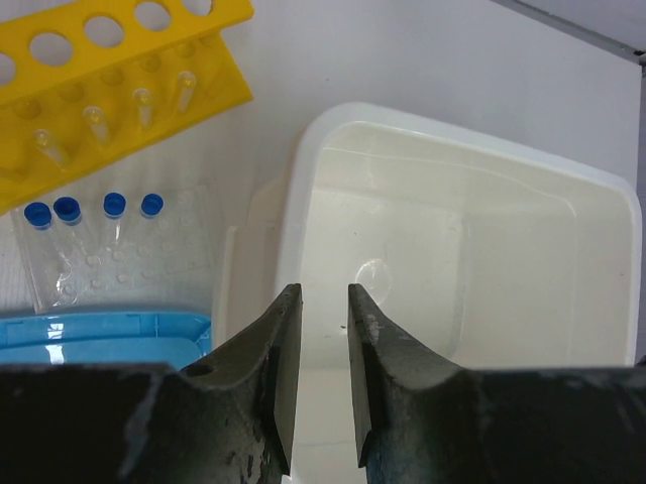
> From the camera's view, which way should the gripper move to reach the blue ribbed lid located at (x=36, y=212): left or right?
Left.
> Is the blue ribbed lid lost if only the right half of the frame is kept?
Yes.
> To retreat from the yellow rack located at (x=73, y=116), should a gripper at the image's centre head right or left in the picture?
Right.
